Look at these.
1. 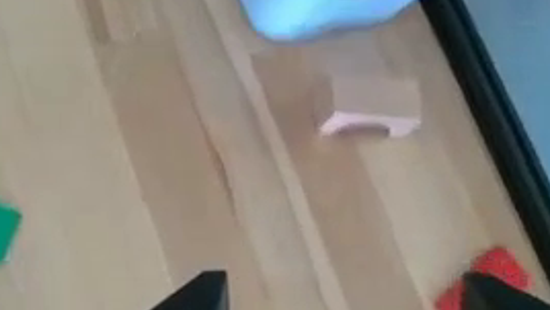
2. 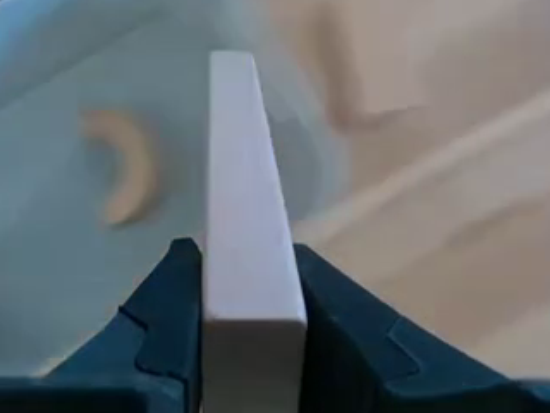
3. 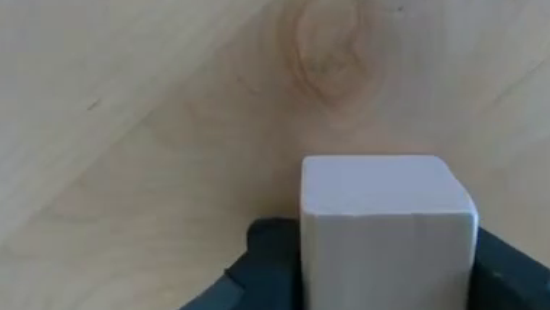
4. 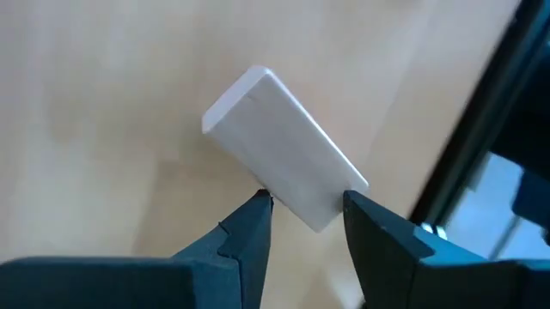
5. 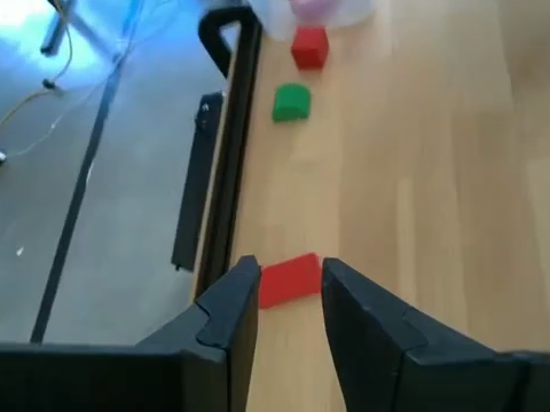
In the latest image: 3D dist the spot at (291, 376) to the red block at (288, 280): 2.9in
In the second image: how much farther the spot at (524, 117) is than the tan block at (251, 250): 8.5in
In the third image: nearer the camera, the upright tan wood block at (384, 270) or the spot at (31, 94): the upright tan wood block at (384, 270)
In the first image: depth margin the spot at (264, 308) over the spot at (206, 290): 10.8in
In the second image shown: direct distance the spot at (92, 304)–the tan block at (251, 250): 8.4in
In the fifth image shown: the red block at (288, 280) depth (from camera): 12.0in
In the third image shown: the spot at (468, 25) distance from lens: 3.5in
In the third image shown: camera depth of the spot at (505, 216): 4.0in
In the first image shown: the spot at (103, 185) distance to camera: 14.4in
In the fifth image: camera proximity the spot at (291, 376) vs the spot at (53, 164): the spot at (291, 376)
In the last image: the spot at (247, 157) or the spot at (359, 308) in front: the spot at (359, 308)
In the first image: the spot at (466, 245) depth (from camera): 17.1in
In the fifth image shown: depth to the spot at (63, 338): 54.7in
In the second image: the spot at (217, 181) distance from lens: 4.3in
